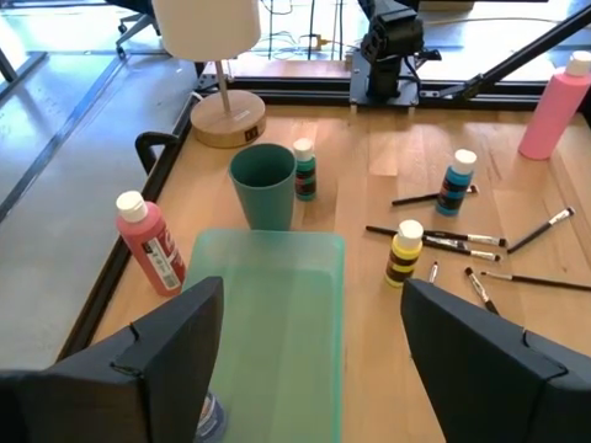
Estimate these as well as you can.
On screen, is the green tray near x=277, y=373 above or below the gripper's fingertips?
Below
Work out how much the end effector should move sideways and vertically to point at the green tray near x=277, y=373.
Left by 0.8 centimeters / down by 25.9 centimeters
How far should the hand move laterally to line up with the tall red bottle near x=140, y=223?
Left by 15.6 centimeters
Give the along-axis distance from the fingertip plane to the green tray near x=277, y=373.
27.3 centimeters
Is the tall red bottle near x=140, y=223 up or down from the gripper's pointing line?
Down
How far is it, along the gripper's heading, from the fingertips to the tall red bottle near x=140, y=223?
31.0 centimeters
